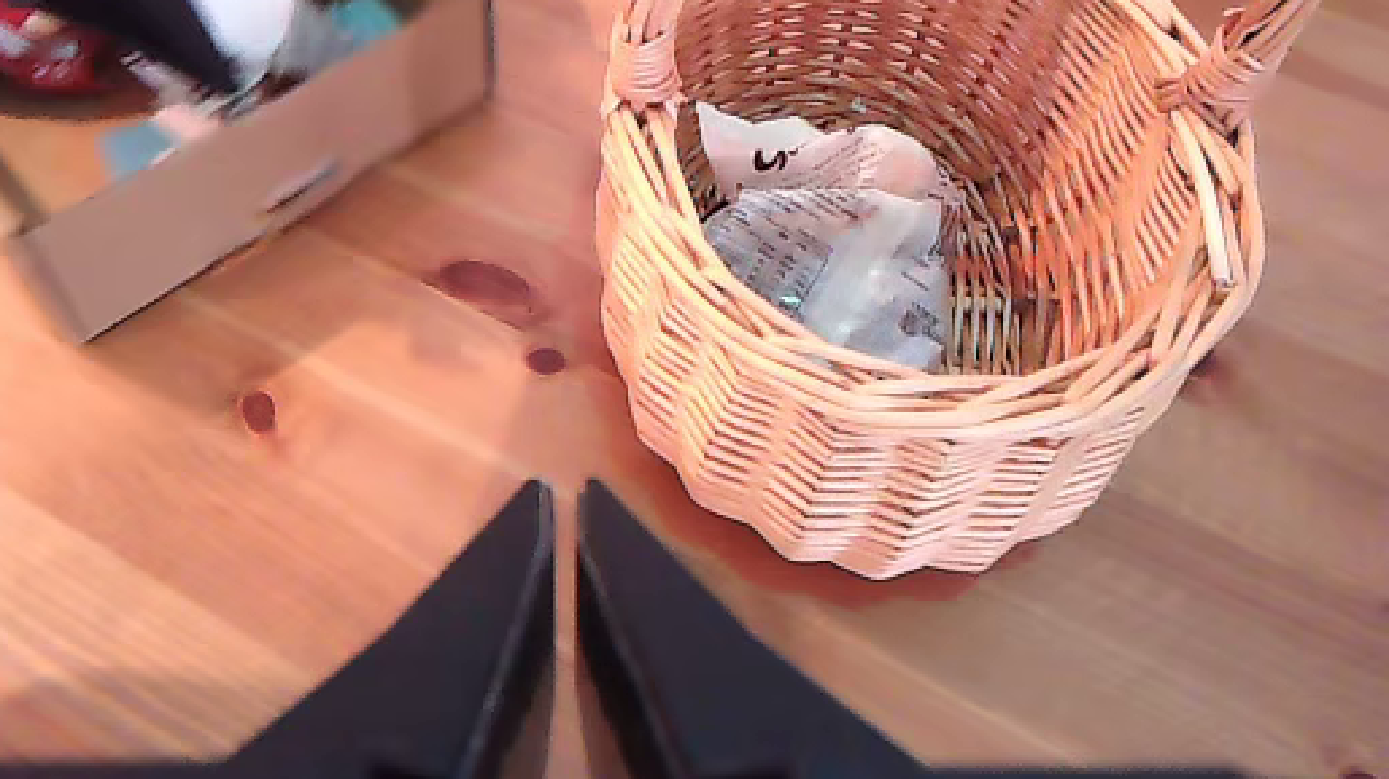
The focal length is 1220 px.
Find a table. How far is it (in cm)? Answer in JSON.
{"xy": [71, 500], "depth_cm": 40.7}
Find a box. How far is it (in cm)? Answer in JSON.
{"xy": [244, 163], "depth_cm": 42.5}
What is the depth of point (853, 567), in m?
0.369
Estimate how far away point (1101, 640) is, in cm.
37.9
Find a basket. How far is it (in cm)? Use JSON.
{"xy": [931, 419], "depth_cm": 29.5}
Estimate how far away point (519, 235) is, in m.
0.473
